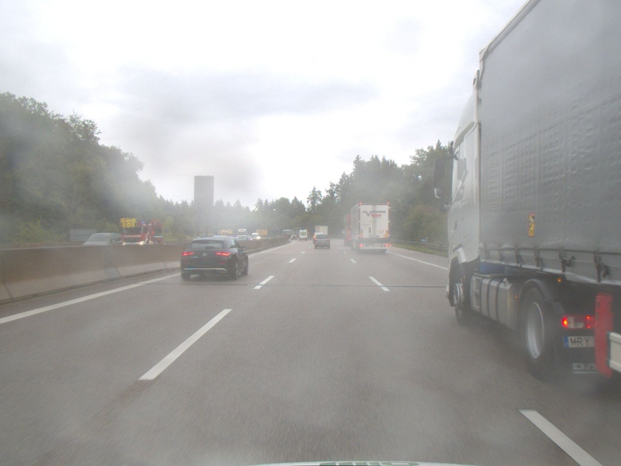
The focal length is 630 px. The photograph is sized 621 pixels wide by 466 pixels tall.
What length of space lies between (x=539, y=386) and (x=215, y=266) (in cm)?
1387

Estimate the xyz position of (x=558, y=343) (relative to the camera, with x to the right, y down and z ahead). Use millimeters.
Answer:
(2504, 1066, 6232)

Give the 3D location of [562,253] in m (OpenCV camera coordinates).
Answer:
(2.29, 0.18, 5.61)

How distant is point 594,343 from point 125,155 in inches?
2471

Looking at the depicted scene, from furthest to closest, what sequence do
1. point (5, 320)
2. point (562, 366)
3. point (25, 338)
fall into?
point (5, 320) > point (25, 338) > point (562, 366)

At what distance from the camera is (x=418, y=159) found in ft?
163

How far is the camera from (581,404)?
17.7ft

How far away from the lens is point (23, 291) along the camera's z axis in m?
13.4

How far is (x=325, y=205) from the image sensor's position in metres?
50.5

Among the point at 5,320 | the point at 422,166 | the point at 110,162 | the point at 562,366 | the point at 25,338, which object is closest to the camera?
the point at 562,366

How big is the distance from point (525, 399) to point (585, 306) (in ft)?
3.40

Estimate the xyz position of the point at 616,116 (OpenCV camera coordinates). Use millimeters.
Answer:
(2469, -896, 4959)

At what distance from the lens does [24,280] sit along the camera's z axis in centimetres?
1356

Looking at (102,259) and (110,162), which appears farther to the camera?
(110,162)

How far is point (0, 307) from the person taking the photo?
40.2 feet

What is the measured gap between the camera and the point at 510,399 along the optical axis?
223 inches

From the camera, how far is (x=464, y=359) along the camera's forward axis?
304 inches

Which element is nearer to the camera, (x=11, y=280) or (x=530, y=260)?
(x=530, y=260)

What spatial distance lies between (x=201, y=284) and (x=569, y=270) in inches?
559

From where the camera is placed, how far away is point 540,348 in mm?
5569

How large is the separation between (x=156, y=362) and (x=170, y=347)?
958 millimetres

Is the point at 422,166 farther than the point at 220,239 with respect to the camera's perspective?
Yes

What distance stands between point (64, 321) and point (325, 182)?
4015cm
